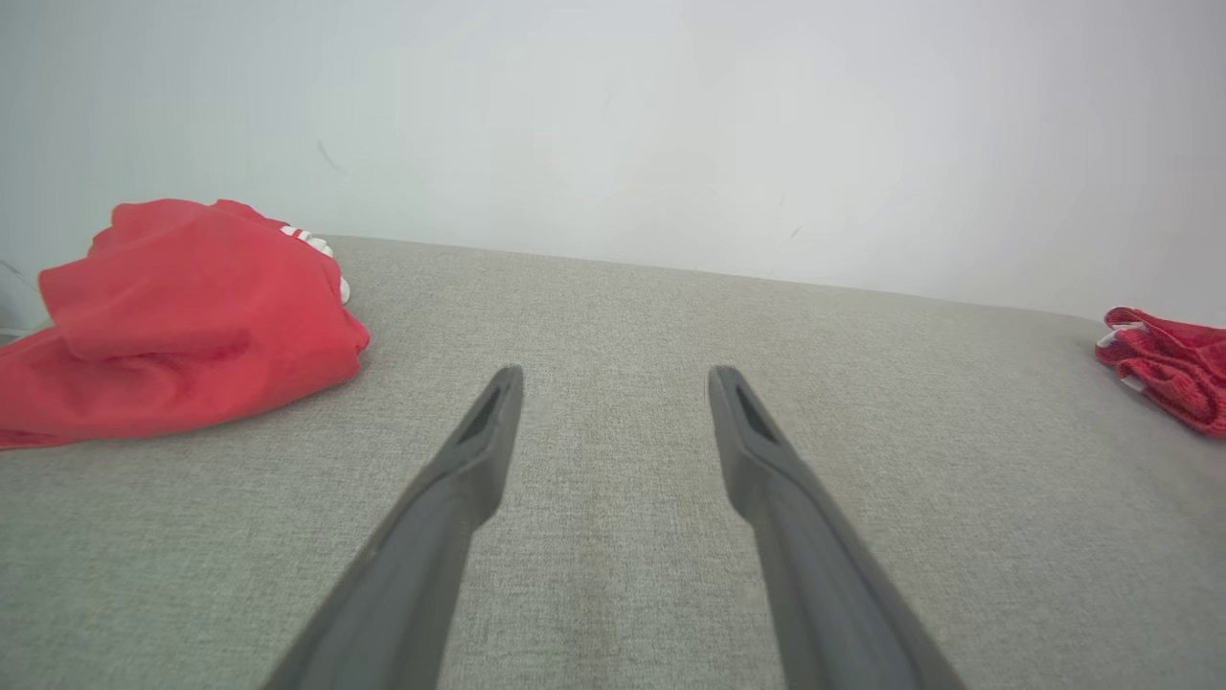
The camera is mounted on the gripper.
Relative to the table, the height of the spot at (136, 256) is 0.060 m.
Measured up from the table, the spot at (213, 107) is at 0.026 m.
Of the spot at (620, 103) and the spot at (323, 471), the spot at (620, 103) is higher.
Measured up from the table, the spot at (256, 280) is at 0.049 m.
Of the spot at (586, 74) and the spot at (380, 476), the spot at (380, 476) is lower.
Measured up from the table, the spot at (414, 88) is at 0.066 m.
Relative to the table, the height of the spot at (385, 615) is 0.113 m.
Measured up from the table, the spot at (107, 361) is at 0.026 m.
